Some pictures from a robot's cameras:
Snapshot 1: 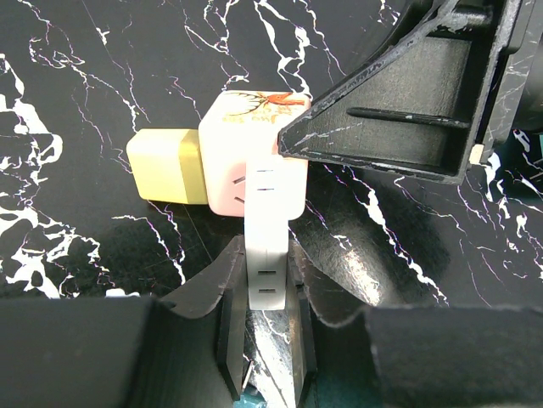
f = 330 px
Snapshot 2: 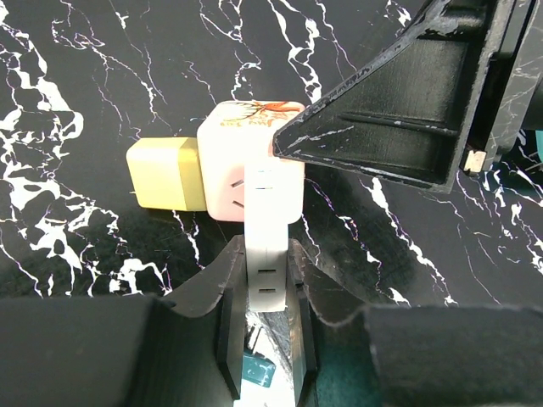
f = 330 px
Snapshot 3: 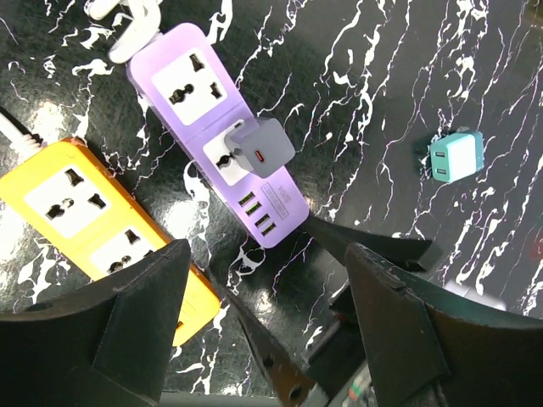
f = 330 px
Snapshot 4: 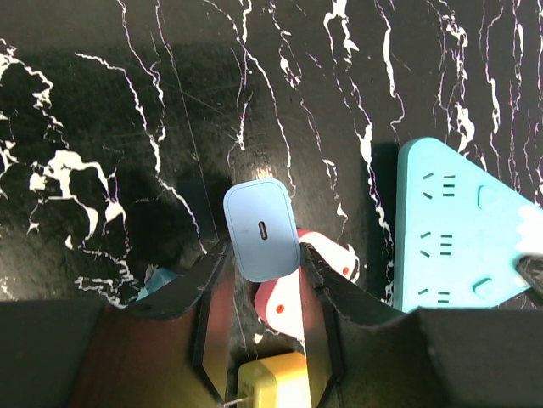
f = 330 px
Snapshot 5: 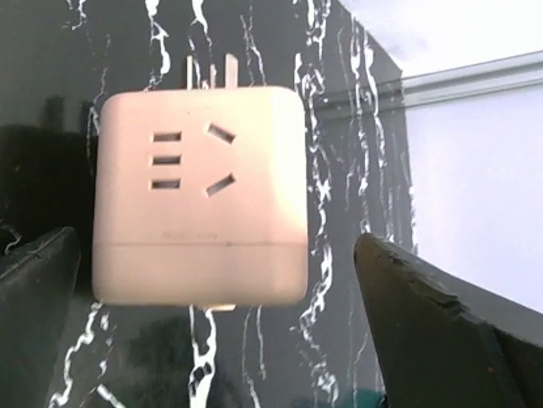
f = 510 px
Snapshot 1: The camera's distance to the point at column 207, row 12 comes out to 27.4 cm.
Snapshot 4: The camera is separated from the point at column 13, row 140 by 14.3 cm.
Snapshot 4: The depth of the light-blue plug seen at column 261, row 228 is 13.6 cm.
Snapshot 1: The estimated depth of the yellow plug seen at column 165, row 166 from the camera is 17.8 cm.
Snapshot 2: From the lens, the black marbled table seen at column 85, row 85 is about 23.6 cm away.
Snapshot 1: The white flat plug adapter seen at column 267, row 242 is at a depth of 12.7 cm.
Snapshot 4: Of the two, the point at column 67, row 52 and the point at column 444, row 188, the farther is the point at column 444, row 188.
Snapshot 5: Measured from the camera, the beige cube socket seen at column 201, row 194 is 12.7 cm away.
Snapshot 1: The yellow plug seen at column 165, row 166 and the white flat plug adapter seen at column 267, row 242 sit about 8.4 cm from each other.
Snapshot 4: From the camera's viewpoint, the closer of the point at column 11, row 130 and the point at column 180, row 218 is the point at column 11, row 130.
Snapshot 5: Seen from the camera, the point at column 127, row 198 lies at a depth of 12.7 cm.
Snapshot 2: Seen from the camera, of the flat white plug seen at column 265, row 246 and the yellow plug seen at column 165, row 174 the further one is the yellow plug.
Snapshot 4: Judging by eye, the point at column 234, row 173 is 19.4 cm from the camera.
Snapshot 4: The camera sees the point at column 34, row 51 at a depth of 14.4 cm.
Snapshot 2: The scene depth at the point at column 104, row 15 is 25.5 cm.
